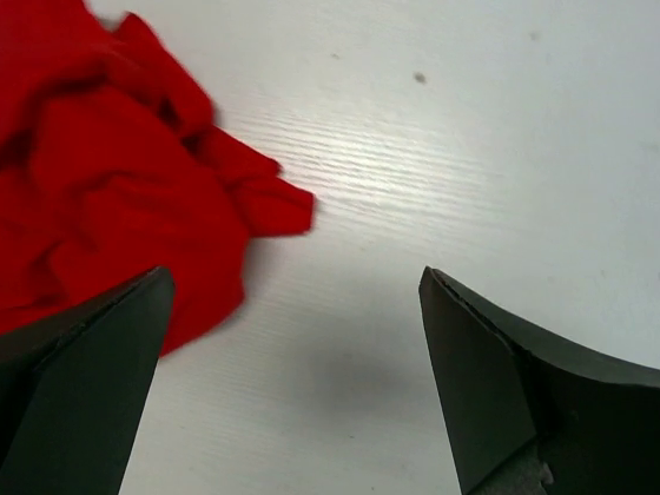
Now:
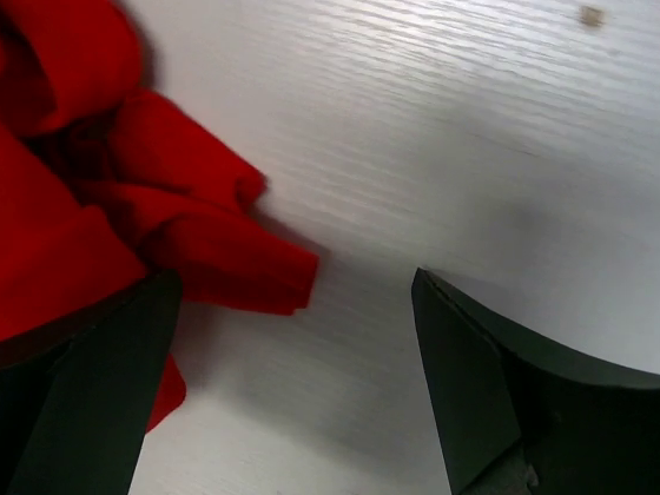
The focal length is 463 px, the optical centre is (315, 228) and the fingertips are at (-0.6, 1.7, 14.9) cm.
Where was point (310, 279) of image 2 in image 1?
[310, 209]
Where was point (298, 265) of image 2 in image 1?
[302, 200]
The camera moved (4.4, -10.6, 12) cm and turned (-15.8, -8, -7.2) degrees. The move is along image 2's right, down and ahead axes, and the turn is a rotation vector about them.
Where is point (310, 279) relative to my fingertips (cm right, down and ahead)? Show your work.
In image 1: (310, 209)
Lens distortion: small
Without the rotation = (310, 209) rotated by (15.8, 8, 7.2) degrees = (388, 79)
Shift in y = 79 - 279 = -200 px
Pixels from centre = 79 - 228 = -149 px
Depth = (focal length * move down - pixels from centre * move ahead) / shift = (463 * (-10.6) - (-149) * 12) / (-200) = (-4907.8 - (-1788)) / (-200) = -3119.8 / (-200) = 15.6 cm
Right of the camera = (x - centre x) * depth / focal length = (310 - 315) * 15.6 / 463 = -0.2 cm
Down from the camera = (y - centre y) * depth / focal length = (279 - 228) * 15.6 / 463 = 1.7 cm
From the fingertips = (right, down, depth) - fingertips = (-0.2, 1.7, 15.6) - (-0.6, 1.7, 14.9) = (0.4, 0.0, 0.7) cm
Between the fingers? yes
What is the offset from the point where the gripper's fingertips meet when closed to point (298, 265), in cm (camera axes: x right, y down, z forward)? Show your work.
In image 1: (302, 200)
Lens distortion: small
Without the rotation = (302, 200) rotated by (15.8, 8, 7.2) degrees = (381, 68)
Shift in y = 68 - 265 = -197 px
Pixels from centre = 68 - 228 = -160 px
Depth = (focal length * move down - pixels from centre * move ahead) / shift = (463 * (-10.6) - (-160) * 12) / (-197) = (-4907.8 - (-1920)) / (-197) = -2987.8 / (-197) = 15.2 cm
Right of the camera = (x - centre x) * depth / focal length = (298 - 315) * 15.2 / 463 = -0.6 cm
Down from the camera = (y - centre y) * depth / focal length = (265 - 228) * 15.2 / 463 = 1.2 cm
From the fingertips = (right, down, depth) - fingertips = (-0.6, 1.2, 15.2) - (-0.6, 1.7, 14.9) = (0.0, -0.5, 0.3) cm
Between the fingers? maybe
